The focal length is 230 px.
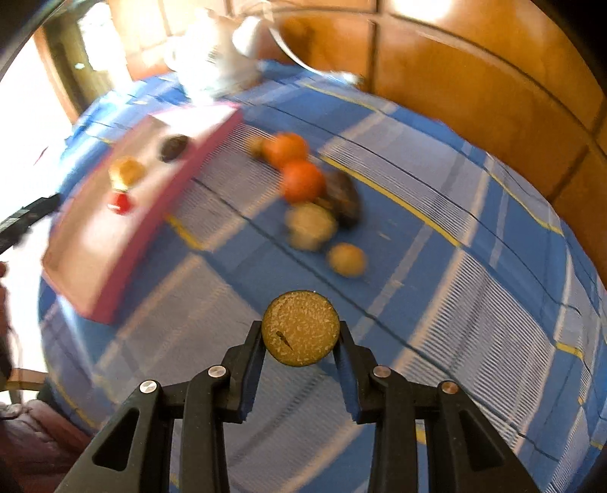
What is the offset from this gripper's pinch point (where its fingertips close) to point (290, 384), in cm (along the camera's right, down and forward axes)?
(-0.7, 4.2, 0.9)

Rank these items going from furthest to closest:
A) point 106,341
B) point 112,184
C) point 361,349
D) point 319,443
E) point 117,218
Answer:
point 112,184 → point 117,218 → point 106,341 → point 319,443 → point 361,349

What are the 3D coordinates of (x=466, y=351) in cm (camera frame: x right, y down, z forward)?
(13.2, 6.8, 13.8)

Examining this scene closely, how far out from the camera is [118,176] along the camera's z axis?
8.18 inches

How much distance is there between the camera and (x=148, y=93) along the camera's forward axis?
1.501ft

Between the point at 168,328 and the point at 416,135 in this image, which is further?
the point at 416,135

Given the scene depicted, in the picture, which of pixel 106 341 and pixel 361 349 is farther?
pixel 106 341

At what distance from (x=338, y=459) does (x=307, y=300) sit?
0.11m

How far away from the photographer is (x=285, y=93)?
1.015ft

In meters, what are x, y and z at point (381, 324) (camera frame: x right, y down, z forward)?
(0.059, 0.042, 0.155)

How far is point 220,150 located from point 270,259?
0.16 meters

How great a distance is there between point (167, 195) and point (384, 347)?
227 millimetres

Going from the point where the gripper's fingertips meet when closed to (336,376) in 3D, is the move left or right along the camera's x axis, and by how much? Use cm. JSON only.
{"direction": "right", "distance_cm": 2.4}

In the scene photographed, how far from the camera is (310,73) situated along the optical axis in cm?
36.0

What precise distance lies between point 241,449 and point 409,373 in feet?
0.41

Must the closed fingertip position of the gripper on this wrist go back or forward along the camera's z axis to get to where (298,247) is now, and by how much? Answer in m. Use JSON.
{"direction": "forward", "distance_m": 0.049}

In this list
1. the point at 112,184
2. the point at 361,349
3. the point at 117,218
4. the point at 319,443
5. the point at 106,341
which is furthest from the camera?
the point at 112,184

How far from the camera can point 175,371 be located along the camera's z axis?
0.14 meters

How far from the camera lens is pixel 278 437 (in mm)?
121

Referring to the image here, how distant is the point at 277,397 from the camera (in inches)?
5.30

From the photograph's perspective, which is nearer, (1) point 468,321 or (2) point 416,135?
(1) point 468,321

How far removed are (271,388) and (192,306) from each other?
3.31 inches

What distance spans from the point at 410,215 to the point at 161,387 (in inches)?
8.67

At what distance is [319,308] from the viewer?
0.10 metres

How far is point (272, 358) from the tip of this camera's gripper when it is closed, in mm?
37

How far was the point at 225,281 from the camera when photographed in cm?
17.2

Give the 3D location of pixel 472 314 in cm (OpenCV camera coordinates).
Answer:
(14.5, 4.1, 15.2)
